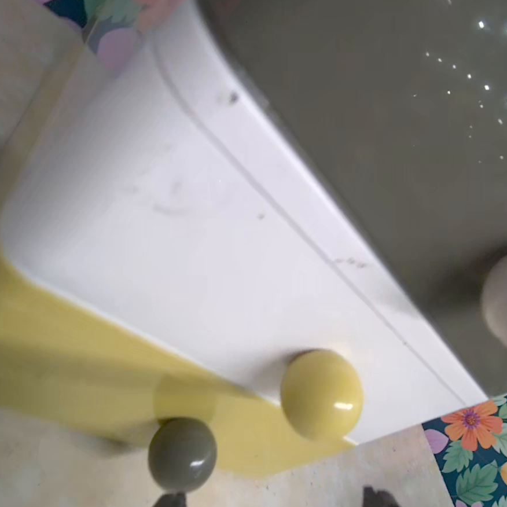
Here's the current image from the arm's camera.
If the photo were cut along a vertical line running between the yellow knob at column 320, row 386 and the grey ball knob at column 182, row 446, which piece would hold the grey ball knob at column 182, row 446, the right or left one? left
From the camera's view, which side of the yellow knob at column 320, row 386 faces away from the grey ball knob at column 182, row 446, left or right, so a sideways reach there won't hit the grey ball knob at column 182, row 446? right
